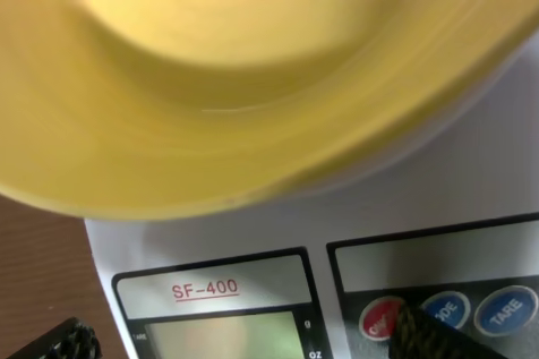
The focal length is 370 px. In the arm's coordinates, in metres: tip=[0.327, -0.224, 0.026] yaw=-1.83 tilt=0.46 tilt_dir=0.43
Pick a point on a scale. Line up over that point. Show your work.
Scale: pixel (256, 292)
Going straight down, the gripper lands at: (255, 311)
Gap right in the image ~ 0.001 m
Gap up in the image ~ 0.005 m
Image right, in the arm's axes = (cos(yaw), sin(yaw)) = (cos(-1.83), sin(-1.83)) = (-0.256, -0.967)
Image up, in the arm's axes = (-sin(yaw), cos(yaw)) = (0.967, -0.256)
Move = gap right * image right + gap up * image up = 0.001 * (-0.256, -0.967) + 0.005 * (0.967, -0.256) = (0.005, -0.002) m
Goal = tip + move = (0.327, -0.224) + (0.005, -0.002) = (0.332, -0.226) m
Length of the move = sqrt(0.005**2 + (-0.002)**2) = 0.005 m
Lined up before the move (within 0.02 m)? 0.005 < 0.02, so yes
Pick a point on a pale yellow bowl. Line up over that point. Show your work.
Pale yellow bowl: pixel (176, 86)
Going straight down, the gripper lands at: (255, 311)
Gap right in the image ~ -0.014 m
Gap up in the image ~ 0.061 m
Image right, in the arm's axes = (cos(yaw), sin(yaw)) = (cos(-1.83), sin(-1.83)) = (-0.256, -0.967)
Image up, in the arm's axes = (-sin(yaw), cos(yaw)) = (0.967, -0.256)
Move = gap right * image right + gap up * image up = -0.014 * (-0.256, -0.967) + 0.061 * (0.967, -0.256) = (0.063, -0.002) m
Goal = tip + move = (0.327, -0.224) + (0.063, -0.002) = (0.390, -0.226) m
Length of the move = sqrt(0.063**2 + (-0.002)**2) = 0.063 m
Lined up before the move (within 0.02 m)? 0.063 >= 0.02, so no
